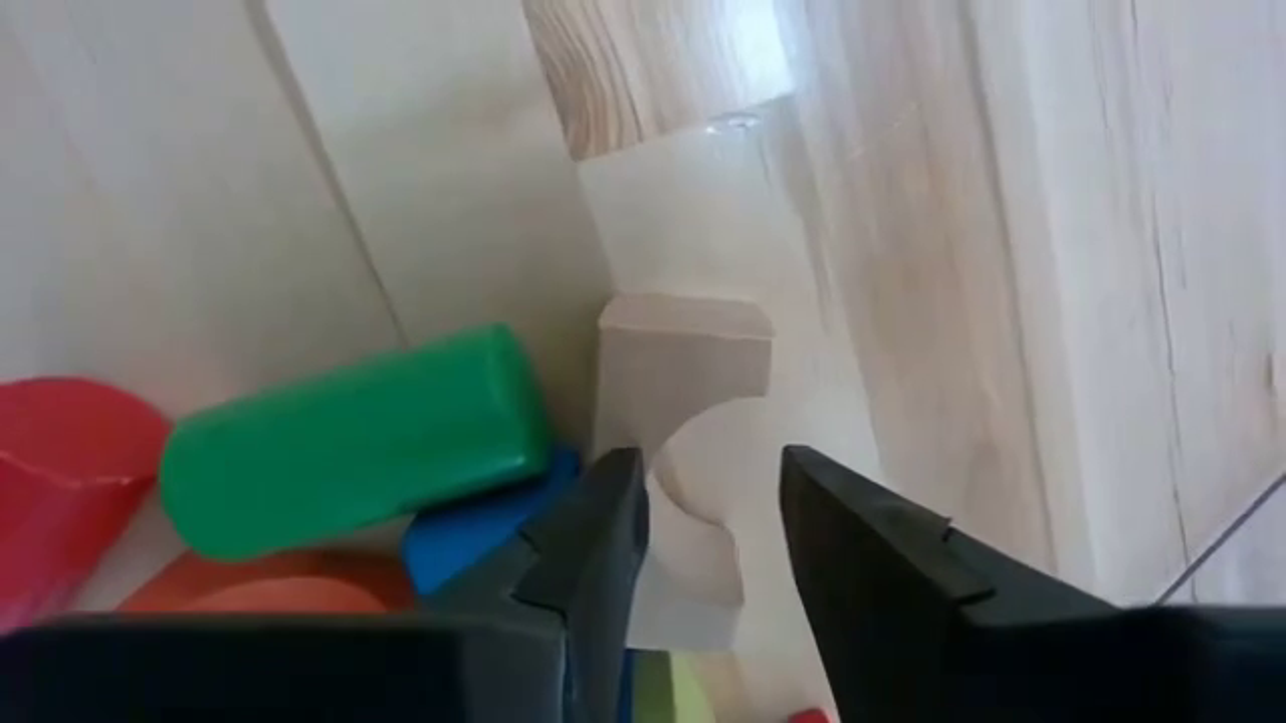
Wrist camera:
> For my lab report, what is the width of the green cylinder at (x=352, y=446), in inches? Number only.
1
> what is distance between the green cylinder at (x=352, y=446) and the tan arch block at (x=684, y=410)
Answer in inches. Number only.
2
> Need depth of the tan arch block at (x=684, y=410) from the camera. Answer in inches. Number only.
4
